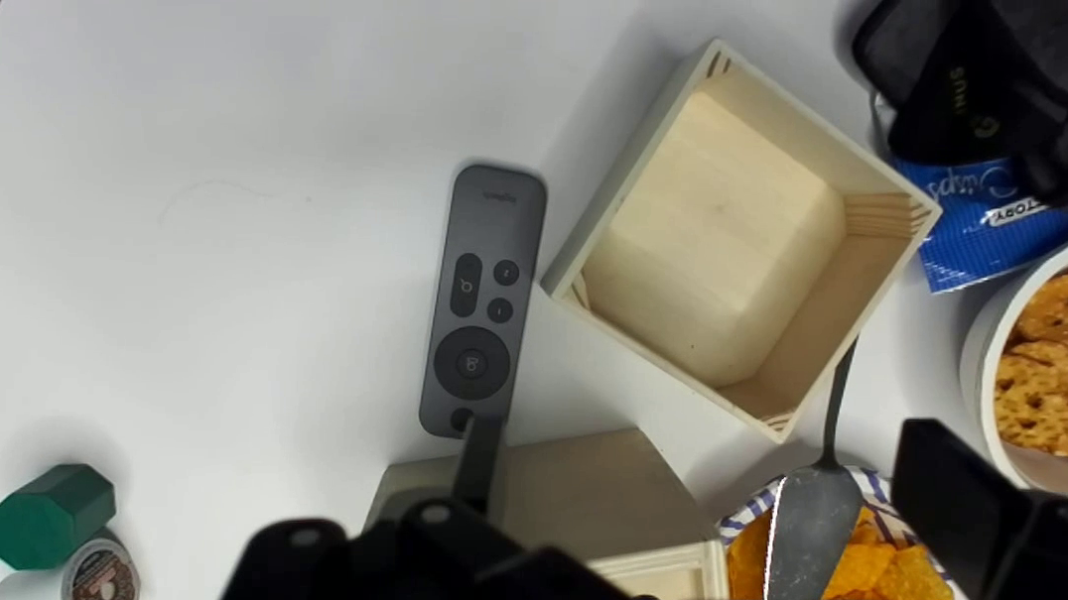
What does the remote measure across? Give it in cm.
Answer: About 4.8cm.
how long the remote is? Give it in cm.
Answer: About 14.1cm.
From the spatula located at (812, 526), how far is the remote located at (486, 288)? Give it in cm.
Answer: About 20.9cm.
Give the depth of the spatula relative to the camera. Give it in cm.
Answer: About 38.0cm.
